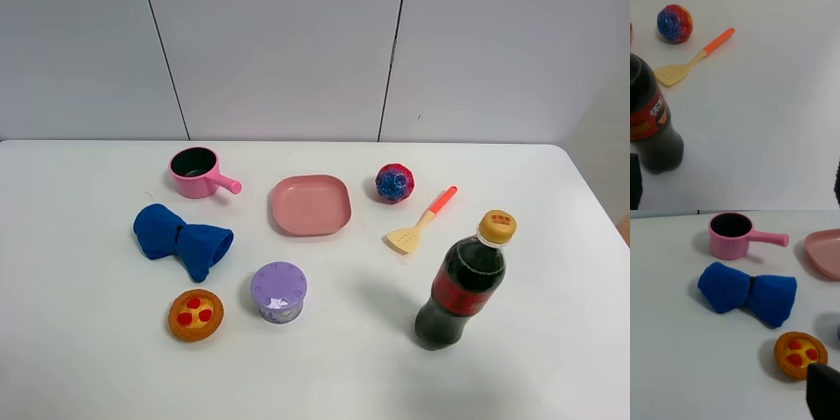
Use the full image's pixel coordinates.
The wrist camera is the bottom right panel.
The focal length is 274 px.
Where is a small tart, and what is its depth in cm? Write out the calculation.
Location: (800, 354)
Edges: (780, 368), (817, 339)
Size in the image = sqrt((817 - 780)^2 + (368 - 339)^2) = 47 px
Actual size ≈ 7.0 cm
Distance from the camera = focal length * actual size / size in the image = 274 * 7.0 / 47 = 40.8 cm
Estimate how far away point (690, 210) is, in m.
0.71
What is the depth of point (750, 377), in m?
0.41
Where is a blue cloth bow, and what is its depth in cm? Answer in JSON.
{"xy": [747, 293], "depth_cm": 45.6}
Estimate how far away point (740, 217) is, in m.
0.58
